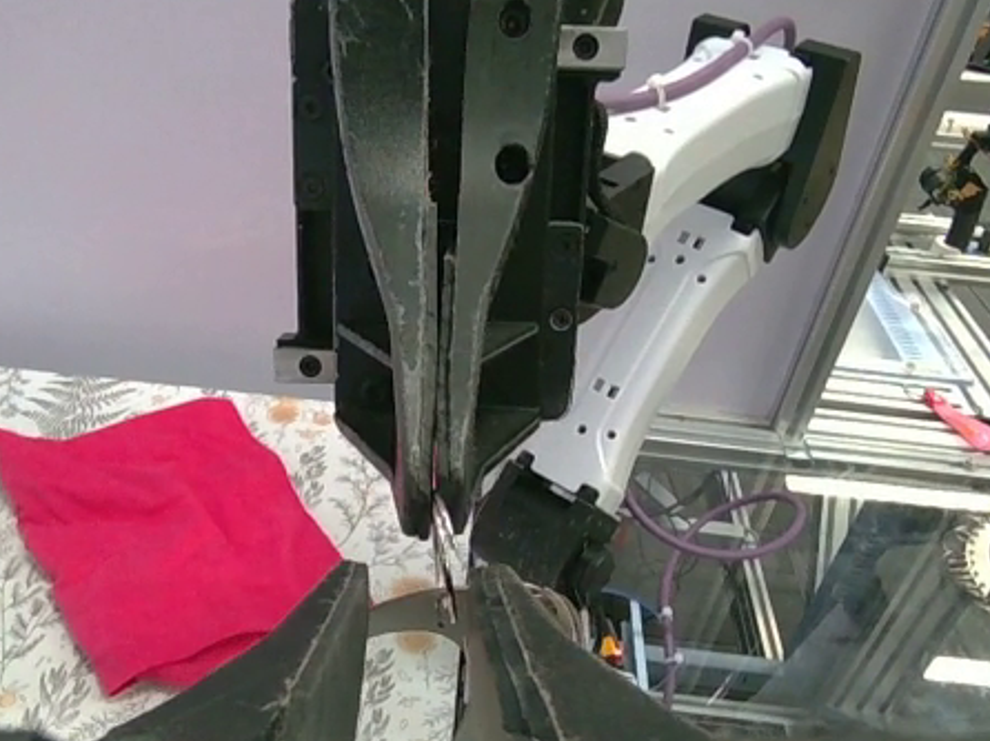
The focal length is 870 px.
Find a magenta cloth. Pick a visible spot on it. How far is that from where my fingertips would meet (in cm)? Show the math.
Where the fingertips would meet: pixel (411, 583), depth ~ 14.9 cm
Magenta cloth: pixel (169, 529), depth ~ 66.2 cm
Ahead = object depth - fingertip depth = 66.2 - 14.9 = 51.3 cm
Right of the fingertips ~ -19.9 cm
Down from the fingertips ~ 2.3 cm
Distance = sqrt(ahead**2 + right**2 + down**2) = sqrt(51.3**2 + (-19.9)**2 + 2.3**2) = 55.1 cm
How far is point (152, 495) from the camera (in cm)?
68.7
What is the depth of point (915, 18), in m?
0.631
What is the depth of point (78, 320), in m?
0.868
